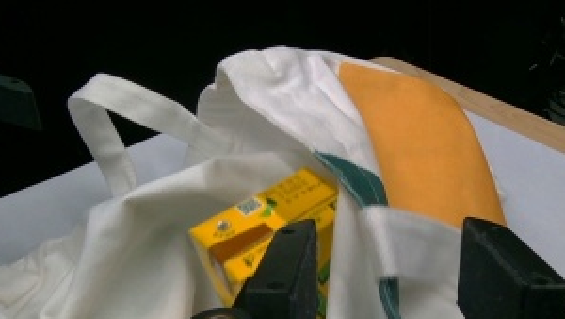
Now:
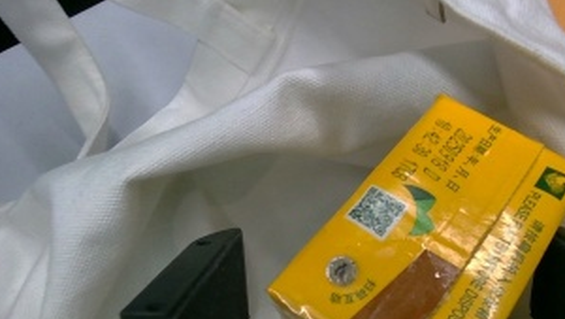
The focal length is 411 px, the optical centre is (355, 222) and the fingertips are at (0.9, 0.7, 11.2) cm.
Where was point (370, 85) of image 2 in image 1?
[264, 163]
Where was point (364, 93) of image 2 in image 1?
[261, 167]
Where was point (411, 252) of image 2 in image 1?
[257, 222]
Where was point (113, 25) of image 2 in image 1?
[151, 152]
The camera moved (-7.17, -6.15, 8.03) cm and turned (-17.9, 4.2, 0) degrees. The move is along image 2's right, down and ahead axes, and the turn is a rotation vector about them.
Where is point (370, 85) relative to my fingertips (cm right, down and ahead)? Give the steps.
Match in image 1: (264, 163)
Lens distortion: small
Corrected for the turn = (264, 163) rotated by (17.9, -4.2, 0) degrees = (220, 18)
Shift in x = 220 - 370 = -150 px
Pixels from centre = 220 - 355 = -135 px
Depth = (focal length × move right - pixels from centre × move ahead) / shift = (411 × (-7.17) - (-135) × 8.03) / (-150) = (-2946.87 - (-1084.05)) / (-150) = -1862.82 / (-150) = 12.4 cm
Right of the camera = (x - centre x) × depth / focal length = (370 - 355) × 12.4 / 411 = 0.5 cm
Down from the camera = (y - centre y) × depth / focal length = (85 - 222) × 12.4 / 411 = -4.1 cm
Offset = (right, down, depth) - fingertips = (0.5, -4.1, 12.4) - (0.9, 0.7, 11.2) = (-0.4, -4.8, 1.2) cm
Between the fingers? no
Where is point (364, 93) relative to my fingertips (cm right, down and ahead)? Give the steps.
Match in image 1: (261, 167)
Lens distortion: small
Corrected for the turn = (261, 167) rotated by (17.9, -4.2, 0) degrees = (217, 23)
Shift in x = 217 - 364 = -147 px
Pixels from centre = 217 - 355 = -138 px
Depth = (focal length × move right - pixels from centre × move ahead) / shift = (411 × (-7.17) - (-138) × 8.03) / (-147) = (-2946.87 - (-1108.14)) / (-147) = -1838.73 / (-147) = 12.5 cm
Right of the camera = (x - centre x) × depth / focal length = (364 - 355) × 12.5 / 411 = 0.3 cm
Down from the camera = (y - centre y) × depth / focal length = (93 - 222) × 12.5 / 411 = -3.9 cm
Offset = (right, down, depth) - fingertips = (0.3, -3.9, 12.5) - (0.9, 0.7, 11.2) = (-0.6, -4.6, 1.3) cm
Between the fingers? no
